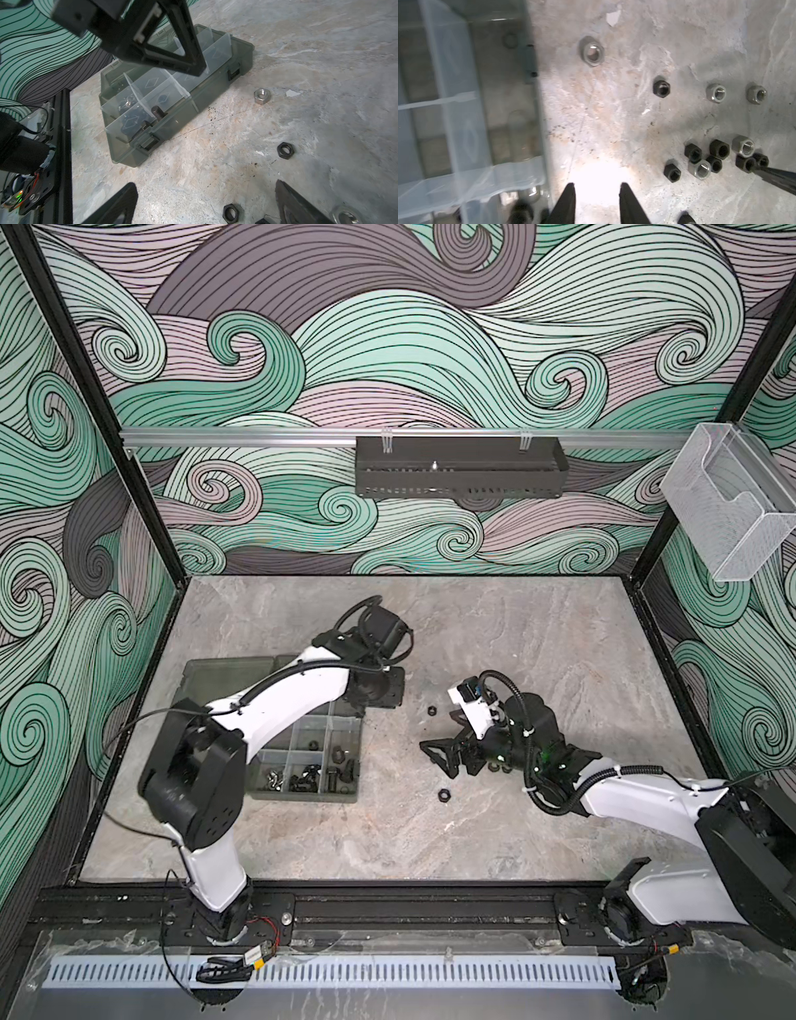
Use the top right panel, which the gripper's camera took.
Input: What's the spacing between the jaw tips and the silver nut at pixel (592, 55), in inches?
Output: Measured at the fingertips, my distance to the silver nut at pixel (592, 55) is 5.3 in.
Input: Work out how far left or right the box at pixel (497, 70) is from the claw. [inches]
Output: The off-center distance of the box at pixel (497, 70) from the gripper centerline is 4.1 in to the left.
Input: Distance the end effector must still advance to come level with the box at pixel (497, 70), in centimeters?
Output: Projected onto the approach axis, the distance from the fingertips to the box at pixel (497, 70) comes to 11.2 cm.
